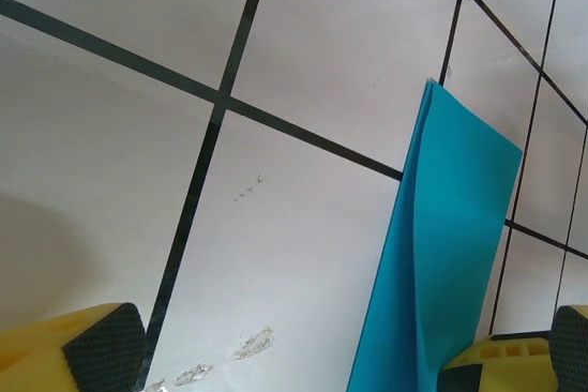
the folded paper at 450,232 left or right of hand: Right
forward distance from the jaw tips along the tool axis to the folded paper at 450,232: 10.6 cm
